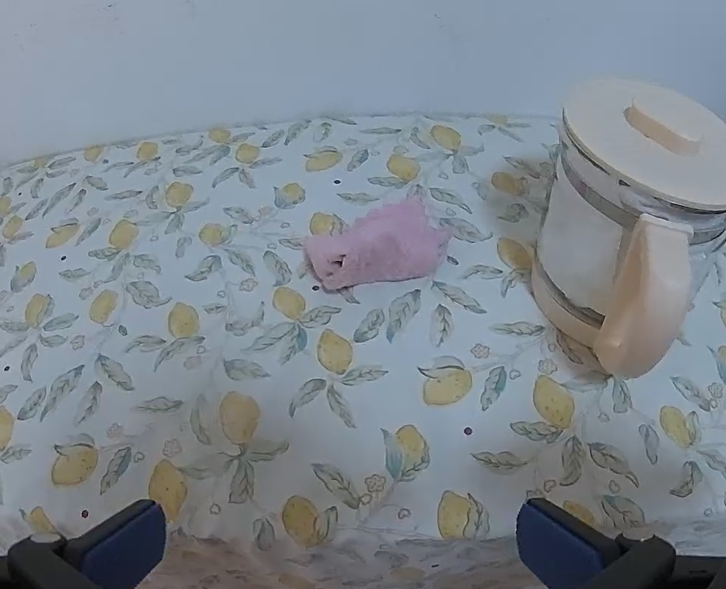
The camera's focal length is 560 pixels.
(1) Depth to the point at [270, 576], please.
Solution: 37.3 centimeters
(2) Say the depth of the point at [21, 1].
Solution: 48.4 centimeters
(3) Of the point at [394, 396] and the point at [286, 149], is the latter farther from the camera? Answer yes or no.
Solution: Yes
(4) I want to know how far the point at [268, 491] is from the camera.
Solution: 37.0 centimeters
